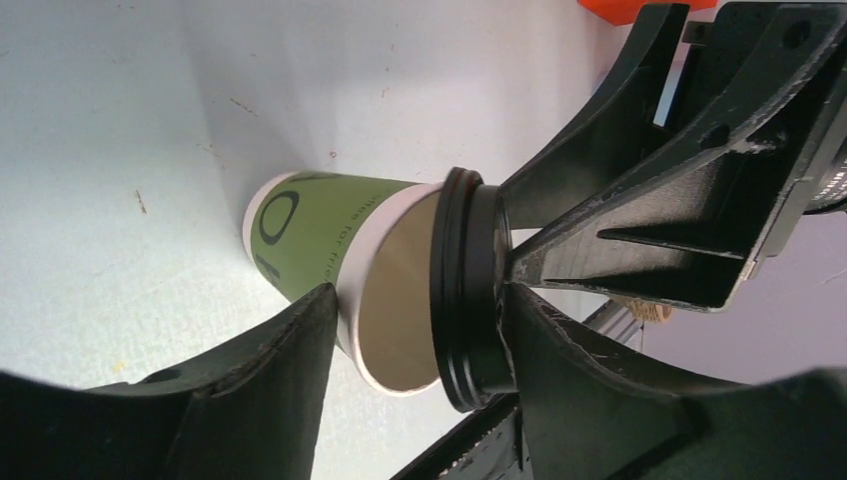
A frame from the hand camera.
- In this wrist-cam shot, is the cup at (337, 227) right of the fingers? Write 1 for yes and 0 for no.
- 0
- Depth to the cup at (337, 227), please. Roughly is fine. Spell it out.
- sixteen centimetres
